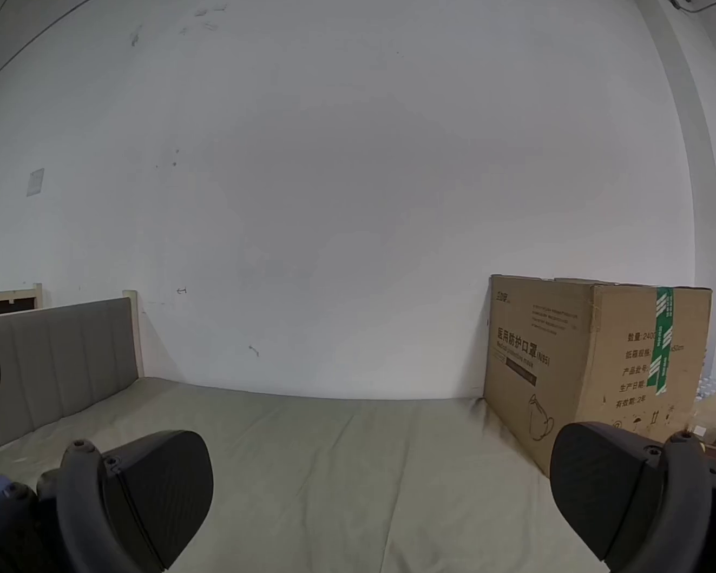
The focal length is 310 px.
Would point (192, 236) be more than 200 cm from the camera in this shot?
No

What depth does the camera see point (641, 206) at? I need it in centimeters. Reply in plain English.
Point (641, 206) has a depth from the camera of 103.9 cm.

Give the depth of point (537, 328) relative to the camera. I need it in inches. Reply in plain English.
The camera sees point (537, 328) at a depth of 29.2 in.

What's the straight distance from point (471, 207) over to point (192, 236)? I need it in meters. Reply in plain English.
The direct distance between point (471, 207) and point (192, 236) works out to 1.104 m.

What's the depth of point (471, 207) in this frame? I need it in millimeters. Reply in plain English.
The estimated depth of point (471, 207) from the camera is 1084 mm.

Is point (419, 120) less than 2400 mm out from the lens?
Yes

